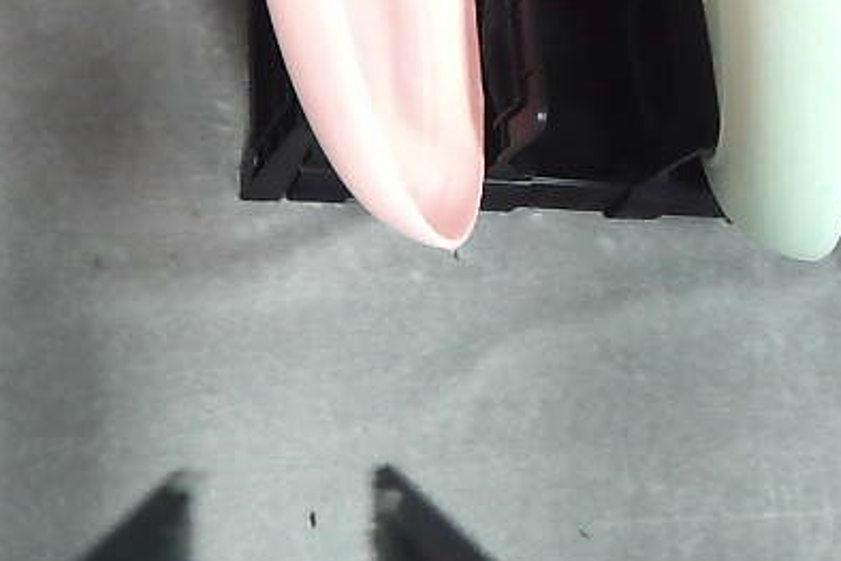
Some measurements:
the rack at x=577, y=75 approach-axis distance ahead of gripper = 32.0 cm.
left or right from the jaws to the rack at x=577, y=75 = Right.
